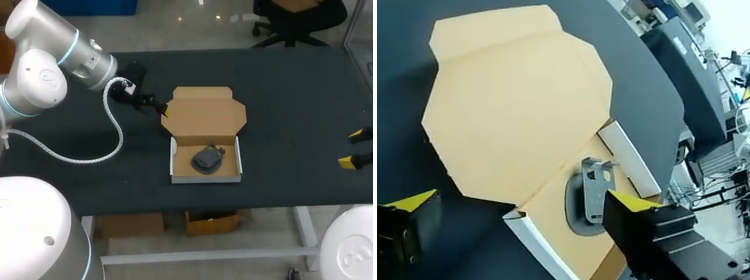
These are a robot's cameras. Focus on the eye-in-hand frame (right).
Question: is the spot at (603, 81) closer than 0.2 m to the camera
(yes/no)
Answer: no

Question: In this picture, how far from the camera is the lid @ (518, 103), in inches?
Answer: 8.2 in

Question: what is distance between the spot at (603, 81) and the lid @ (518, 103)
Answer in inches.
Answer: 6.3 in

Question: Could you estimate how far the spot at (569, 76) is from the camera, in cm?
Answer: 27.0 cm

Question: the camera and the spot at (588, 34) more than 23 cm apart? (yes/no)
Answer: yes

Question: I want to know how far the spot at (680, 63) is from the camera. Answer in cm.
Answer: 102.2 cm

